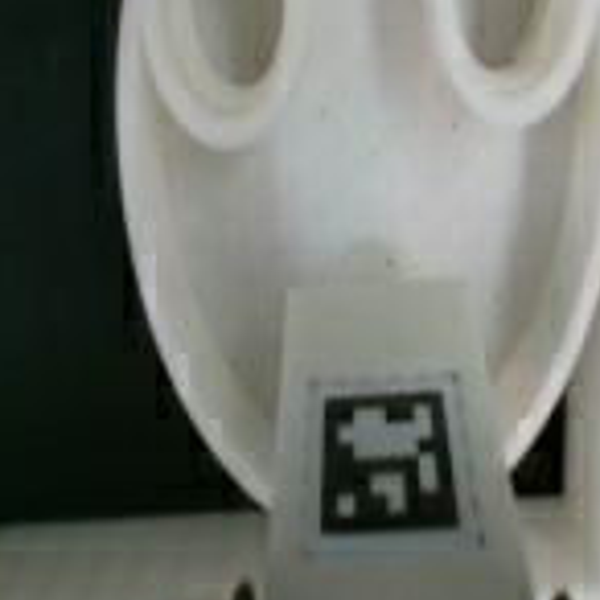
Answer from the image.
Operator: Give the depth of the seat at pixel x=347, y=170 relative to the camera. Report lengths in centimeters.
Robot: About 15.0 cm
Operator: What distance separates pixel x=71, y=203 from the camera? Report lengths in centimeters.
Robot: About 16.6 cm
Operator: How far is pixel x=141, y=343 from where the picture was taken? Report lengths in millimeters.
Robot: About 170 mm
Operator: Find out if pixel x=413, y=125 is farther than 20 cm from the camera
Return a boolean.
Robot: False
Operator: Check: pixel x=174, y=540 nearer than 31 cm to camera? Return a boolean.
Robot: True
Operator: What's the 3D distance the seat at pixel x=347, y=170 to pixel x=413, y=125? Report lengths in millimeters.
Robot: About 16 mm
